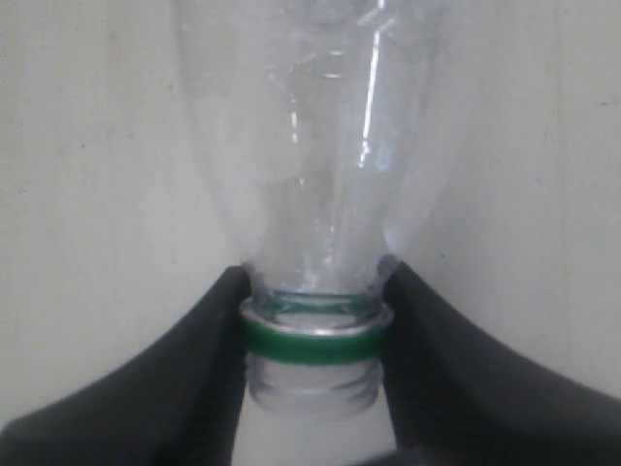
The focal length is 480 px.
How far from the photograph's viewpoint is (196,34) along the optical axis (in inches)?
5.90

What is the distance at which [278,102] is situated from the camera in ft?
0.45

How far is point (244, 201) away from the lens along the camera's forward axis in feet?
0.48

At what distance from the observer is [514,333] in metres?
0.12

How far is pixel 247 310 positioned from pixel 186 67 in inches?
3.38

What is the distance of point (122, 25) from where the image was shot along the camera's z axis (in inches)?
6.72

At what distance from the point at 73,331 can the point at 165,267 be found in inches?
2.01

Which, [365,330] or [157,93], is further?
[157,93]

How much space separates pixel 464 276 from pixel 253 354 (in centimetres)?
6.1

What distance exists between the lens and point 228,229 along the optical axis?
15.4 cm

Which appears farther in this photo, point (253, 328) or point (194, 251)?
point (194, 251)

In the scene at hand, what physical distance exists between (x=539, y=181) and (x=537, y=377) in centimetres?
6.6

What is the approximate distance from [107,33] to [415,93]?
0.12 meters

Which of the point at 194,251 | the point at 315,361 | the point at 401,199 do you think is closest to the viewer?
the point at 315,361

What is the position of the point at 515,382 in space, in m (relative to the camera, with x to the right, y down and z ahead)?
(0.030, 0.025, 0.069)

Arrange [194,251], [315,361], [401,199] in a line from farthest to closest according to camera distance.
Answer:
[194,251]
[401,199]
[315,361]

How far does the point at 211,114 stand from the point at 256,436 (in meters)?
0.10

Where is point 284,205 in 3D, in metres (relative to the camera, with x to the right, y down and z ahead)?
(-0.007, -0.002, 0.138)

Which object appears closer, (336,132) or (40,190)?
(336,132)

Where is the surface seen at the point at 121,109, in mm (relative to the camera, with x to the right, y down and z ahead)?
(-67, -37, 172)

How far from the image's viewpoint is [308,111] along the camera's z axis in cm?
13.5

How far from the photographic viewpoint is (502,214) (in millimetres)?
126

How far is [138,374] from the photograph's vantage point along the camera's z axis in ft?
0.25
